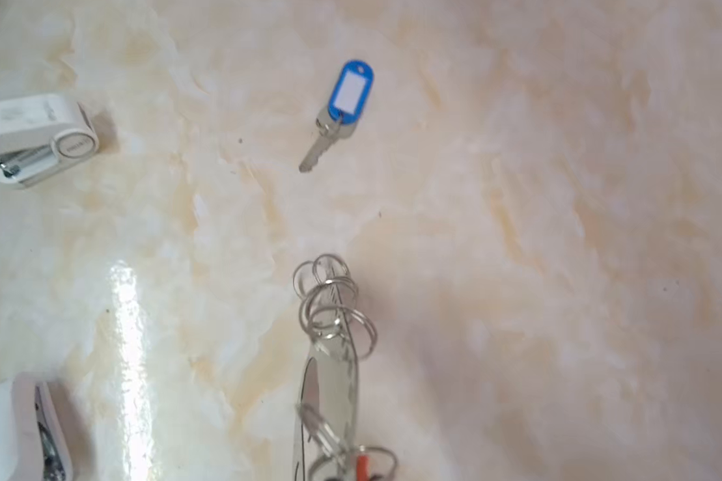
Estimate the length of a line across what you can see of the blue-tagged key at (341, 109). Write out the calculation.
Physical size ≈ 7.6 cm
Opposite edges: (318, 159), (364, 62)
Apparent size = √((364 − 318)² + (159 − 62)²) = 107 px
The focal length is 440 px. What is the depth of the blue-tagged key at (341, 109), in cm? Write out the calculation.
Distance from the camera = focal length × physical size ÷ apparent size = 440 × 7.6 ÷ 107 = 31.3 cm
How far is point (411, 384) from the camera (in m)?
0.245
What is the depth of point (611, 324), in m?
0.257
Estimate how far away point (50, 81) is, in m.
0.302
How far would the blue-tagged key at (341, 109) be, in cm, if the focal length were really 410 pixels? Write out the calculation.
Distance from the camera = focal length × physical size ÷ apparent size = 410 × 7.6 ÷ 107 = 29.1 cm
